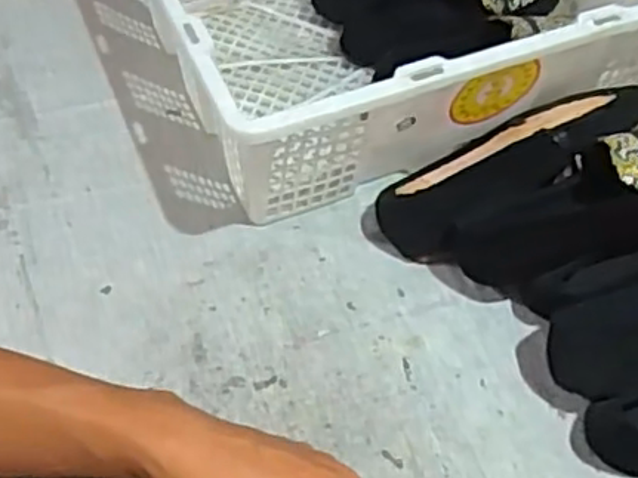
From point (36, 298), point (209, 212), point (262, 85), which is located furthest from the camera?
point (262, 85)

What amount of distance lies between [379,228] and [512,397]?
17.2 cm

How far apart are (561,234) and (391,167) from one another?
16.3 cm

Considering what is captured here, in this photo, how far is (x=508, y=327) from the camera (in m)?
0.70

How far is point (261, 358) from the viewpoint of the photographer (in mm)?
665

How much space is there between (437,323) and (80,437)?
36.9 cm

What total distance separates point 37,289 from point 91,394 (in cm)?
30.6

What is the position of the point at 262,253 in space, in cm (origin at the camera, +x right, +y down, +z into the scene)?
(-5.1, 1.1, 71.5)

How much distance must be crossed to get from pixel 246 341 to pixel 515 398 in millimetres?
209

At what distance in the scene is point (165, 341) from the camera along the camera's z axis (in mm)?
663

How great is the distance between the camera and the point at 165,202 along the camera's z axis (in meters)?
0.74

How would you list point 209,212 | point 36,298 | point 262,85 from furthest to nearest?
point 262,85 → point 209,212 → point 36,298

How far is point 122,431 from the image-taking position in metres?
0.39

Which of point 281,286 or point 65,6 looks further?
point 65,6

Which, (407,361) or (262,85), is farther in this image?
(262,85)

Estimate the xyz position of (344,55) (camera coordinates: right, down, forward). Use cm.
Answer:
(2.4, -19.4, 86.4)

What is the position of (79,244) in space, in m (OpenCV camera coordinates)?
(-0.207, 0.005, 0.700)

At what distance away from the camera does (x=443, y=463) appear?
636 millimetres

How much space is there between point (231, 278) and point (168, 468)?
0.32 metres

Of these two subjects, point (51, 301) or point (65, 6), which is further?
point (65, 6)

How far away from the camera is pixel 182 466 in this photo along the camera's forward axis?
1.271 ft

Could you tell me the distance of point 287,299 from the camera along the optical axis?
2.280ft

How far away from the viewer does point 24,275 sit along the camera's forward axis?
67.8 cm
